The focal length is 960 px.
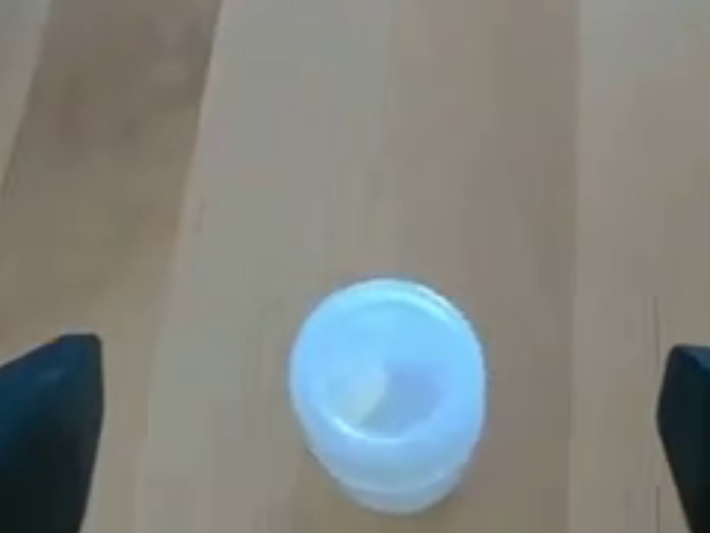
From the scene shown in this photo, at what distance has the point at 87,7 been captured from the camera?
25.5 centimetres

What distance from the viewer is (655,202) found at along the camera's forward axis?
22.4 cm

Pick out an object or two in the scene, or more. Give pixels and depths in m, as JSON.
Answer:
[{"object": "small white cylindrical bottle", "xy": [386, 392], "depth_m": 0.156}]

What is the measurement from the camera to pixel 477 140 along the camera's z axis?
233 millimetres

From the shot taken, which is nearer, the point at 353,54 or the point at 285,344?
the point at 285,344

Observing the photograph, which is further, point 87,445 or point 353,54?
point 353,54

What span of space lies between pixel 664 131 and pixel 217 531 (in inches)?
5.42

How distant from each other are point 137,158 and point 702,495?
0.172 m

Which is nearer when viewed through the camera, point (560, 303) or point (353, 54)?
point (560, 303)

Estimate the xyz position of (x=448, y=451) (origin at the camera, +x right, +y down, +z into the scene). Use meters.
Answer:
(0.015, 0.031, 0.162)

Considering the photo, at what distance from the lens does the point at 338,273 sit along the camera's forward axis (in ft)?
0.731

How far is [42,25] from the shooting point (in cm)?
25.4

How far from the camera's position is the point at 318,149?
235mm

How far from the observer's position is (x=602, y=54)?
0.239m

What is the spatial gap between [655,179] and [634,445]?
0.205 ft

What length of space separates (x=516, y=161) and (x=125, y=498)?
118 millimetres

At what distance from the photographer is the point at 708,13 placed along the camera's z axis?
241 mm

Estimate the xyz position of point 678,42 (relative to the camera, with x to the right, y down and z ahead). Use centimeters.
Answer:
(8.0, -5.5, 23.9)
